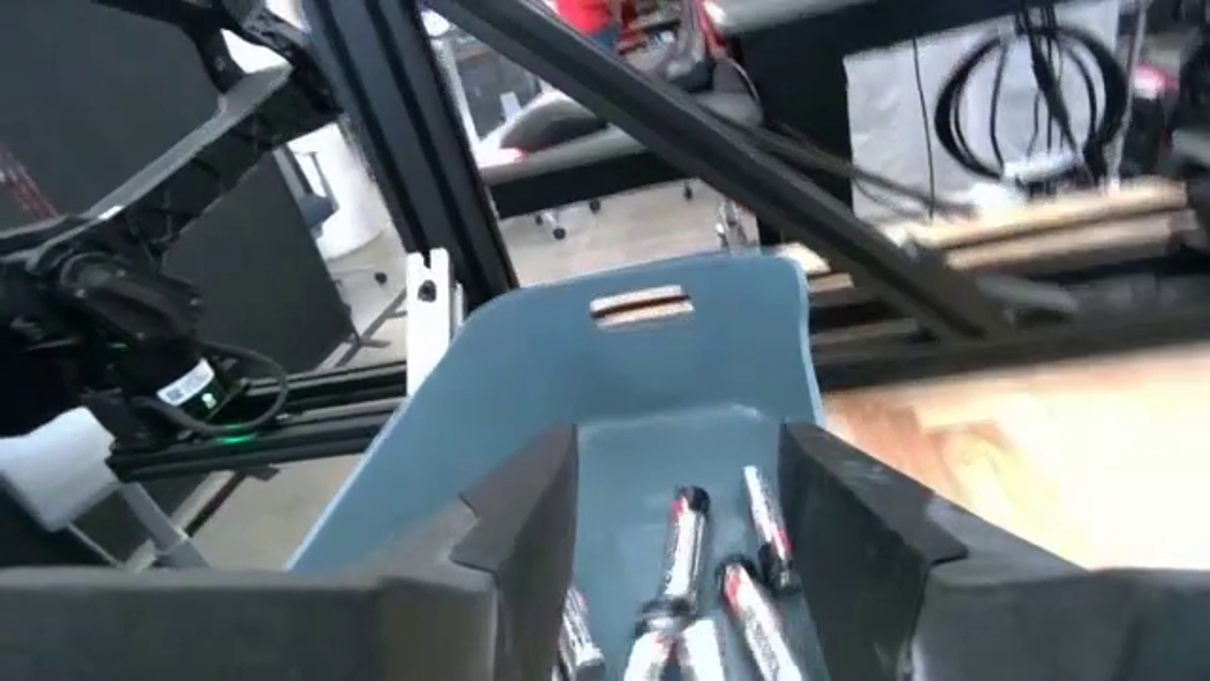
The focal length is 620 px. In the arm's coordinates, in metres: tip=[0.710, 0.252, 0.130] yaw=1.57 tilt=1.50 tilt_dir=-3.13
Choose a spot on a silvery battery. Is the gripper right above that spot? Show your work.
Silvery battery: pixel (700, 644)
Where the gripper would land: below the image
Offset right in the image: about -0.012 m
Offset up in the image: about 0.045 m
Image right, in the arm's axes = (cos(yaw), sin(yaw)) = (cos(1.57), sin(1.57)) = (0.001, 1.000)
Image up, in the arm's axes = (-sin(yaw), cos(yaw)) = (-1.000, 0.001)
Move = offset right * image right + offset up * image up = -0.012 * (0.001, 1.000) + 0.045 * (-1.000, 0.001) = (-0.045, -0.012) m
Goal = tip + move = (0.710, 0.252) + (-0.045, -0.012) = (0.665, 0.240) m
Length of the move = sqrt((-0.045)^2 + (-0.012)^2) = 0.047 m
Lined up (within 0.02 m)? 0.047 >= 0.02, so no
